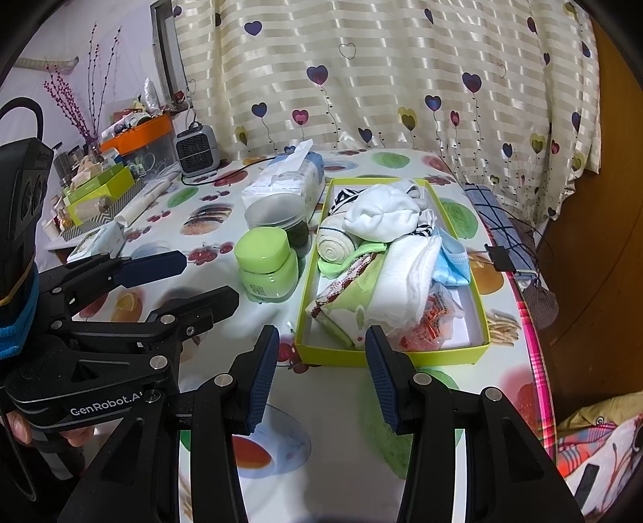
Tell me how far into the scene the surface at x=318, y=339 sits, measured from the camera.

The estimated depth of the surface at x=318, y=339 from the camera is 19.4 cm.

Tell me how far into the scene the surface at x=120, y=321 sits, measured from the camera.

The estimated depth of the surface at x=120, y=321 from the camera is 24.5 cm.

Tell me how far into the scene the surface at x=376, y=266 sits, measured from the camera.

The estimated depth of the surface at x=376, y=266 from the camera is 21.1 cm.

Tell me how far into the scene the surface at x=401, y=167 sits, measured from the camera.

The estimated depth of the surface at x=401, y=167 from the camera is 45.9 cm.

